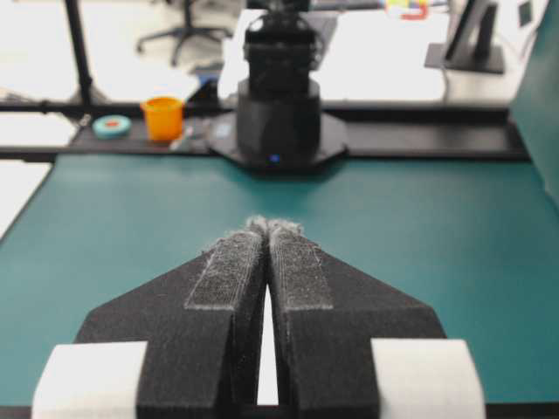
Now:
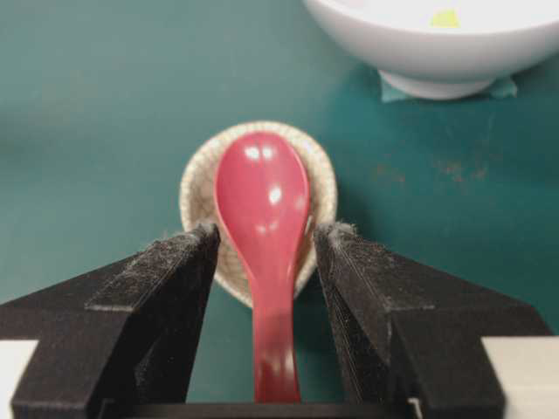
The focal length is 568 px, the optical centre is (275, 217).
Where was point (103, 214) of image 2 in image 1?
out of view
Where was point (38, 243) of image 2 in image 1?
out of view
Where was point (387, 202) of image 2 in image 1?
out of view
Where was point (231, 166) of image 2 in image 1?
out of view
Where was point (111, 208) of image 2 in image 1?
out of view
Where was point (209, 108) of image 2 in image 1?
out of view
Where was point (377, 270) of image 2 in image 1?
on the gripper
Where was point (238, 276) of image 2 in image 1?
out of view
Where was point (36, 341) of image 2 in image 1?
on the gripper
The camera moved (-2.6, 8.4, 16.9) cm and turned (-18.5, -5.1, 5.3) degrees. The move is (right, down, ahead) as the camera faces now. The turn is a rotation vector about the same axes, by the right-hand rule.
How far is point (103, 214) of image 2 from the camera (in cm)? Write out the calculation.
Match in image 1: out of view, so can't triangulate
Depth by eye ≈ 25.6 cm
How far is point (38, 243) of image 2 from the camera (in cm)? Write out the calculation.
Match in image 1: out of view, so can't triangulate
Depth by eye ≈ 24.8 cm
